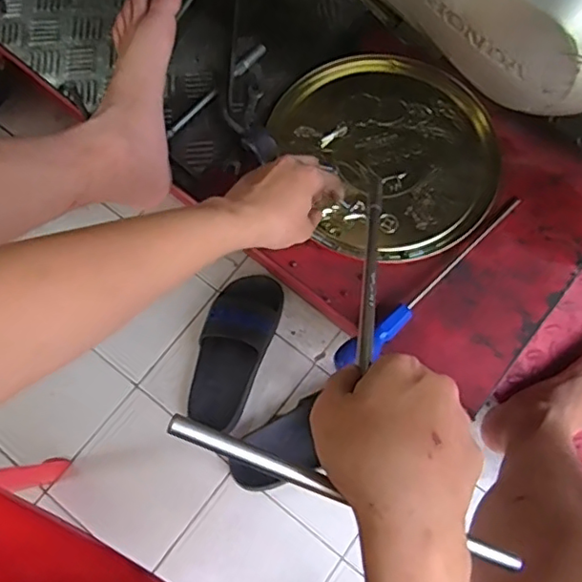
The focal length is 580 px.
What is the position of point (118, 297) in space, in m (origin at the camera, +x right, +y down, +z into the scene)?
(-0.105, 0.004, 0.352)

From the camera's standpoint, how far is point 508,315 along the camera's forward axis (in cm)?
60.3

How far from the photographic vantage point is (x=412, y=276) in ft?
2.00

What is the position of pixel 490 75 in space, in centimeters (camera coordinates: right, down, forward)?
(14.1, -15.2, 40.9)

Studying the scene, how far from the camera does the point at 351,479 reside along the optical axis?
0.830 feet

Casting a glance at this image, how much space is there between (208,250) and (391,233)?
26.6 centimetres

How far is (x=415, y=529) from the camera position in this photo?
0.23 meters

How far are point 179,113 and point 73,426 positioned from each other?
49.2cm

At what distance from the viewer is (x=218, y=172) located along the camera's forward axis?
66.2 centimetres

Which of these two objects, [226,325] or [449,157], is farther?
[226,325]

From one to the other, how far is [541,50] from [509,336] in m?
0.30

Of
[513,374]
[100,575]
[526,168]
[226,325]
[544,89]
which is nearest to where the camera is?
[544,89]

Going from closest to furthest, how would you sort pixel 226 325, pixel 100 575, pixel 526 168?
pixel 100 575, pixel 526 168, pixel 226 325

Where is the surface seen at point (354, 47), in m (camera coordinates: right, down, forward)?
(0.078, -0.300, 0.713)

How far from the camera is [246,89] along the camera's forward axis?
0.69 meters

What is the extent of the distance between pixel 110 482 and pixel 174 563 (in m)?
0.15

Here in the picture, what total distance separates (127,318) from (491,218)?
0.42 meters

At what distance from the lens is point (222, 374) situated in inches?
34.52

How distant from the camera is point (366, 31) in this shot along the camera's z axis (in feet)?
2.31

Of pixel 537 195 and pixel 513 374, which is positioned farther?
pixel 513 374

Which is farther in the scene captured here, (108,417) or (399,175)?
(108,417)

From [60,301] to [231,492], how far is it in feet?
1.99

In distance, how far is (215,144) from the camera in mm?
665
